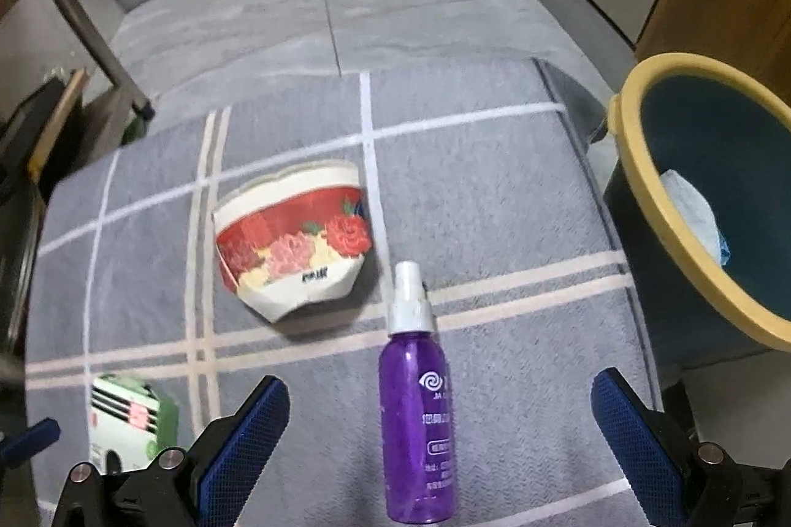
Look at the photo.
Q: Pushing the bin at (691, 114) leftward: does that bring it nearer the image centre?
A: yes
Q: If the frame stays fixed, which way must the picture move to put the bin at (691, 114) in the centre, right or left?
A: left
